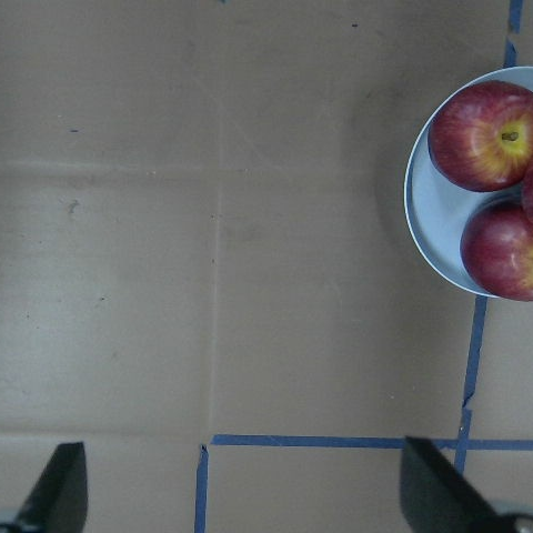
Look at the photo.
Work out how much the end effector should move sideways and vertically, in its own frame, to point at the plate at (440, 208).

right: 18.5 cm, up: 8.2 cm

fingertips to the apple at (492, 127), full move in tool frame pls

right: 18.7 cm, up: 13.6 cm, forward: 20.5 cm

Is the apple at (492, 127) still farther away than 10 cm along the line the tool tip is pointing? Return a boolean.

true

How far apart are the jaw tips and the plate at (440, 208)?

34.2 cm

